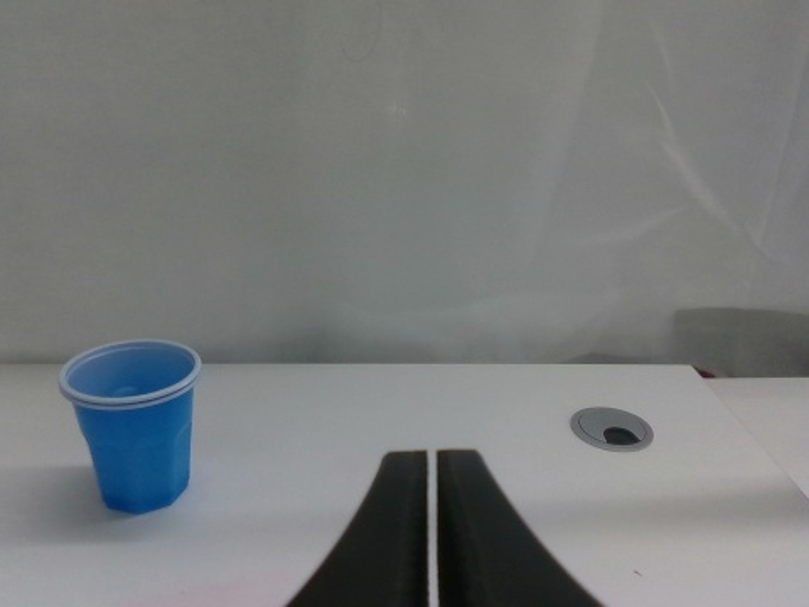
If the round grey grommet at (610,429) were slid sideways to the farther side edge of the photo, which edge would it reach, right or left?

Left

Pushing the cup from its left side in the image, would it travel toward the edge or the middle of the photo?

The middle

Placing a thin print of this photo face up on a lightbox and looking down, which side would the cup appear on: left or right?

Left

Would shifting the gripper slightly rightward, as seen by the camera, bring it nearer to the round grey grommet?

Yes

